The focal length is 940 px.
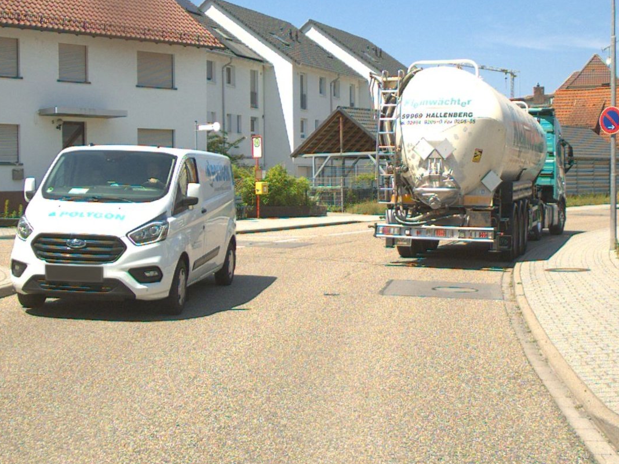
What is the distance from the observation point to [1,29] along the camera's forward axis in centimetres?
3076

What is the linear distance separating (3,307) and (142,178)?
8.54 ft

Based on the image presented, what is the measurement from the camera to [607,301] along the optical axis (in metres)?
12.0

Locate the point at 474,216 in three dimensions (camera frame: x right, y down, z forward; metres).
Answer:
(3.13, -0.29, 17.75)

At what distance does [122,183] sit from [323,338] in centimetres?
364

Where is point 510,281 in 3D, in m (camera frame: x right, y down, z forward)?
(3.35, 0.78, 15.66)

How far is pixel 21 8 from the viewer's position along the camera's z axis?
31486 mm

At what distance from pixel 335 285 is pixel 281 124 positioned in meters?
43.7

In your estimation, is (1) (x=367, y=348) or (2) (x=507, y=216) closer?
(1) (x=367, y=348)

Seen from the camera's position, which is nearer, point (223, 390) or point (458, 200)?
point (223, 390)

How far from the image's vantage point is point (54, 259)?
424 inches

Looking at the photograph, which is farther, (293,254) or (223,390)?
(293,254)

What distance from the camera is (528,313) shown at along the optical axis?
11.7 meters

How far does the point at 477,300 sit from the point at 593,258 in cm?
627

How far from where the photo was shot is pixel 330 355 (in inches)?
340

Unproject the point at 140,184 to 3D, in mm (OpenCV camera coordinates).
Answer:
(-2234, -600, 12343)

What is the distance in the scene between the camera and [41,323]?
10.1 m

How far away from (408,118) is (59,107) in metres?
18.2

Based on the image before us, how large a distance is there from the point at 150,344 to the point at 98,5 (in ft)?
90.8

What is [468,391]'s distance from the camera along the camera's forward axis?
23.8 feet

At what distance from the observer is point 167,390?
23.6ft

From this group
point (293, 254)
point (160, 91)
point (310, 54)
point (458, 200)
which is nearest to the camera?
point (458, 200)

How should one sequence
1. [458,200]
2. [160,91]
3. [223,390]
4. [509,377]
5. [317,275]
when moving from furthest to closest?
[160,91] > [458,200] > [317,275] > [509,377] > [223,390]
